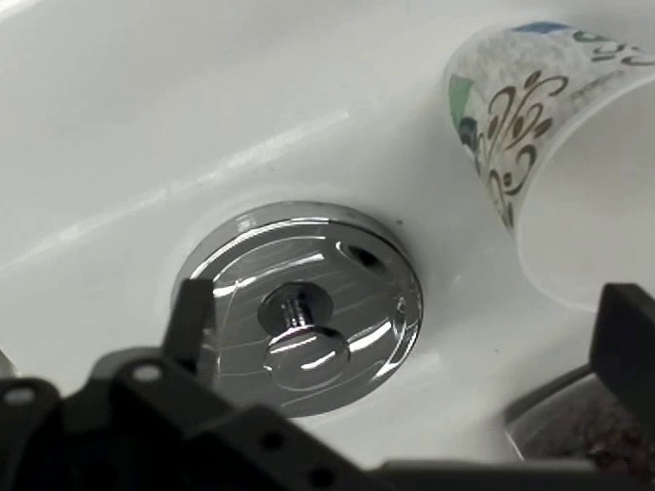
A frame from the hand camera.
> Hey, which is nearer the camera, the surface at (131, 8) or the lid at (285, 263)?
A. the lid at (285, 263) B. the surface at (131, 8)
B
> Guess how far the surface at (355, 13) is from the lens.
A. 0.18 m B. 0.29 m C. 0.07 m D. 0.11 m
B
> Depth check: is the surface at (327, 77) in front of the surface at (264, 340) from the camera's point of view?
A. Yes B. No
A
> Is the gap between the camera and the surface at (87, 169) smaller than 0.2 m?
A. Yes B. No
B
> Can you tell how far the surface at (199, 422) is from the camera?
A. 0.06 m B. 0.10 m C. 0.14 m D. 0.22 m
B
> Camera distance of the surface at (526, 400)?
A. 0.44 m B. 0.22 m
A
> How far off is the surface at (355, 13) from the lid at (285, 263)?
A. 0.06 m B. 0.12 m C. 0.25 m D. 0.03 m
B
